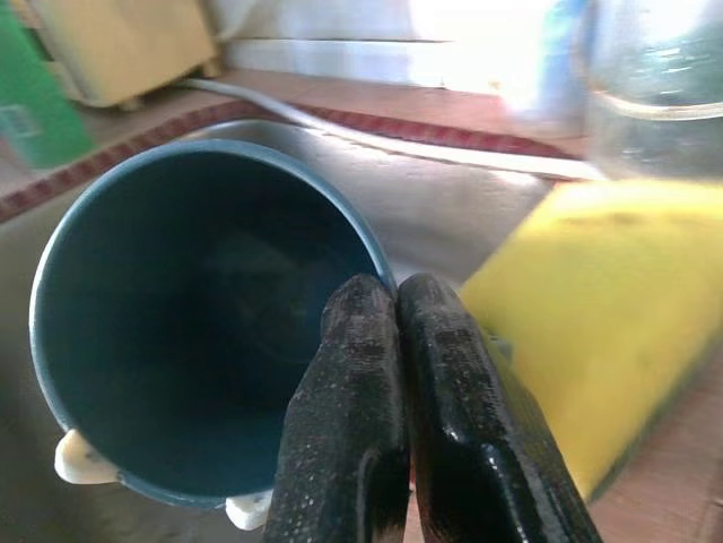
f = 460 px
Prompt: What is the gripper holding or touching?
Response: The gripper's black fingers are gripping the rim of a dark blue-green cup.

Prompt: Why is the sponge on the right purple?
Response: It isn't purple; it's yellow.

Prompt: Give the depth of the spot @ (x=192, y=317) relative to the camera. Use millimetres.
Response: around 159 millimeters

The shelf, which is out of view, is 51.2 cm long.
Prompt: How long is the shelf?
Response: 51.2 cm

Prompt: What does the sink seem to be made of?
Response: Metal, probably stainless steel

